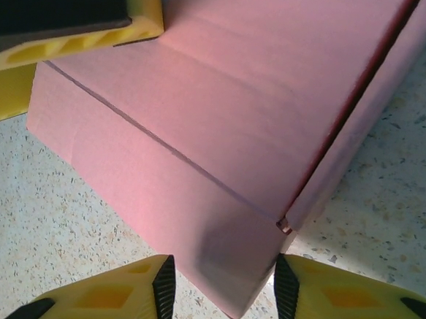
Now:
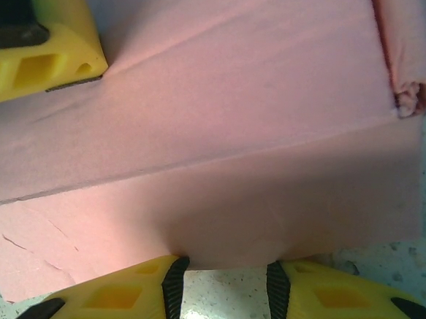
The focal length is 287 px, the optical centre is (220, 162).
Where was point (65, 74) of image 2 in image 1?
moved
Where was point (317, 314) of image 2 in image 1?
on the gripper
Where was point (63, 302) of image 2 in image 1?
on the gripper
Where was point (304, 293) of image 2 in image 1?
on the gripper
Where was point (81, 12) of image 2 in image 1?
moved
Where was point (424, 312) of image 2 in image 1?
on the gripper
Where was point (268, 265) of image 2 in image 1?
on the gripper
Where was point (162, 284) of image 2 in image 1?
on the gripper
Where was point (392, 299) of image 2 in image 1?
on the gripper
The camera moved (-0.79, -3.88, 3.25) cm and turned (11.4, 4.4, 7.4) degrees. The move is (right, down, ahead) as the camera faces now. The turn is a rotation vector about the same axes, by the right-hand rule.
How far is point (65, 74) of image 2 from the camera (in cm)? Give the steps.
Match in image 1: it moved, so can't triangulate
Estimated depth ≈ 6.8 cm
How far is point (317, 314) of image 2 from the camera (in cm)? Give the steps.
Match in image 1: it moves with the camera, so can't triangulate
Estimated depth ≈ 5.7 cm
